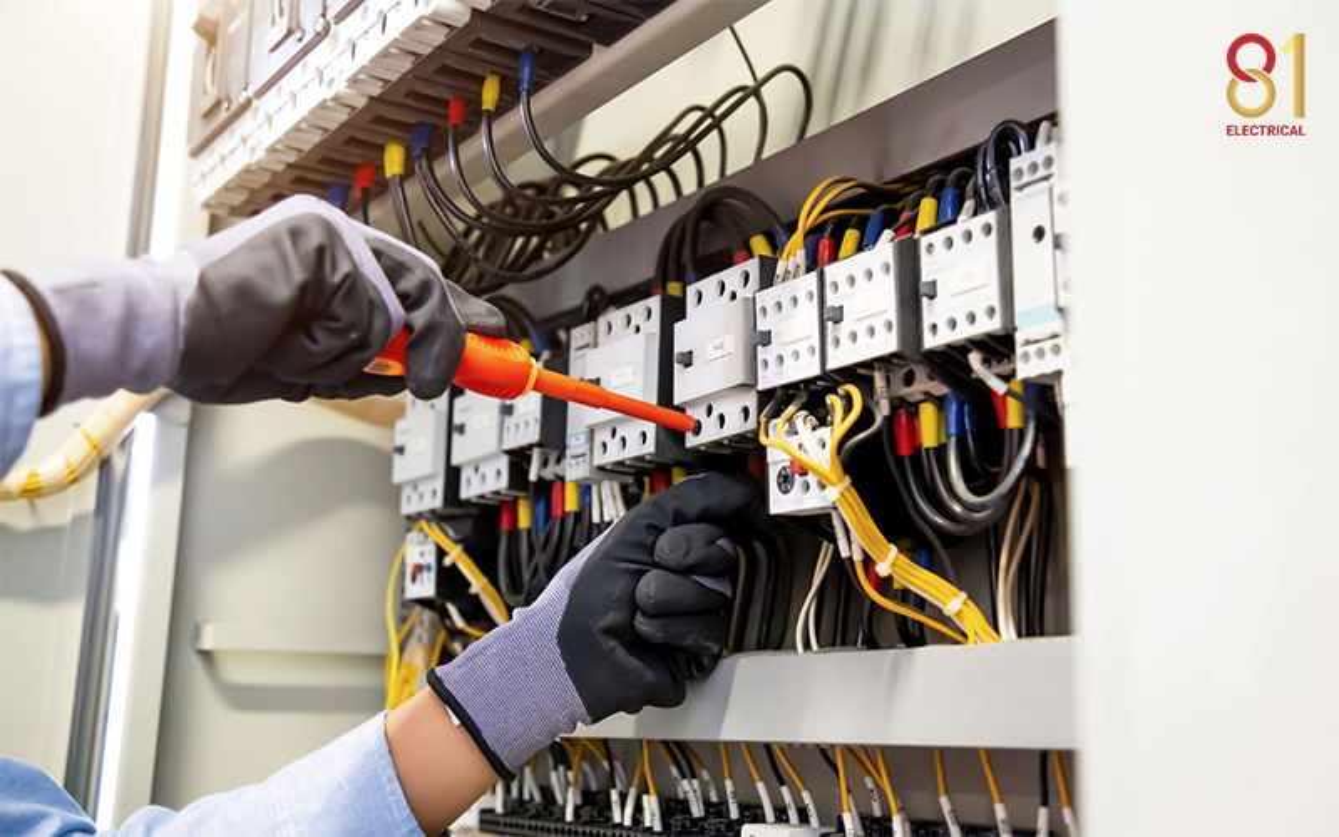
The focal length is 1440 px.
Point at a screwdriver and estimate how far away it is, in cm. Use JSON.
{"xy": [524, 377], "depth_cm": 70.9}
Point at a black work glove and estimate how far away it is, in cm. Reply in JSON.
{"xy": [263, 313], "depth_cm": 62.1}
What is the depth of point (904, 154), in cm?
79.5
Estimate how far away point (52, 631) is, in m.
0.97
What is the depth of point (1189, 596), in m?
0.45
